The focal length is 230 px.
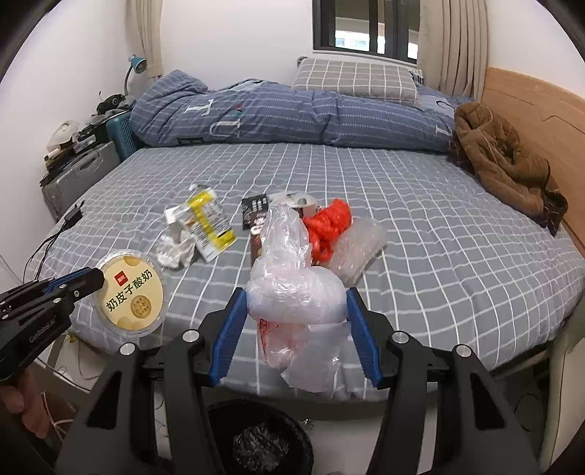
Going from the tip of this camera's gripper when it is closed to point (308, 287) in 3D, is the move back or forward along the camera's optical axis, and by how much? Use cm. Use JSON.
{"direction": "back", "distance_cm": 2.8}

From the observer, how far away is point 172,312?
0.919ft

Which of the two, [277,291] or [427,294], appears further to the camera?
[427,294]

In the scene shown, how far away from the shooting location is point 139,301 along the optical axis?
170 millimetres

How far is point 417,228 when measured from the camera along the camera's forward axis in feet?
1.424

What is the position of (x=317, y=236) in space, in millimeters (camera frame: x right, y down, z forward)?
(27, -3, 307)

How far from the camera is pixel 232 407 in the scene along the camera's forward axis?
397 mm

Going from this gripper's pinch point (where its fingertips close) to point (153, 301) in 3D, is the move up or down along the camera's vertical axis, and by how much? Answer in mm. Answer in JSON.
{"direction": "down", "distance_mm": 25}

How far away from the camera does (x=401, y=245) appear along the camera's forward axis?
1.300 feet

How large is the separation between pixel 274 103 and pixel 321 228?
2.311ft

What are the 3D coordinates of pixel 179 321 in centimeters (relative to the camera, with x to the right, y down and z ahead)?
(-16.6, 11.7, 27.1)

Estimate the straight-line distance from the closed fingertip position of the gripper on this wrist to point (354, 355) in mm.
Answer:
178

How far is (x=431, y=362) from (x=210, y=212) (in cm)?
38.4

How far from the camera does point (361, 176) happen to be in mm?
635

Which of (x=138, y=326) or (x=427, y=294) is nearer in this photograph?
(x=138, y=326)

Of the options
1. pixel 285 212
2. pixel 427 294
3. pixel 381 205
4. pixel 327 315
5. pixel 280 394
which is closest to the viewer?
pixel 327 315

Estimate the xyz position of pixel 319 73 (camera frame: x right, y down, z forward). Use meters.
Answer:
(0.107, -0.812, 0.894)

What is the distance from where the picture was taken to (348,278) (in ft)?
1.025

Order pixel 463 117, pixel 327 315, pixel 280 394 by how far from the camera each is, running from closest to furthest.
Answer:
pixel 327 315 < pixel 280 394 < pixel 463 117

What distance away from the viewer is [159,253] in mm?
356

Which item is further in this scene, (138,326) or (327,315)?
(138,326)

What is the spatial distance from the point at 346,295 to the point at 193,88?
131.7 centimetres

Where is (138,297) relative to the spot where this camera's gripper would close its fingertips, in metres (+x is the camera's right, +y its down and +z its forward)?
(-0.153, 0.019, 0.041)

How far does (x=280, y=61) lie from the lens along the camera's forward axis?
1008 millimetres

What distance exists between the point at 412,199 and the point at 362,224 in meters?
0.237

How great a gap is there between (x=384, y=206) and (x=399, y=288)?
0.771ft

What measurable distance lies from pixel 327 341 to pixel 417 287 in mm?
285
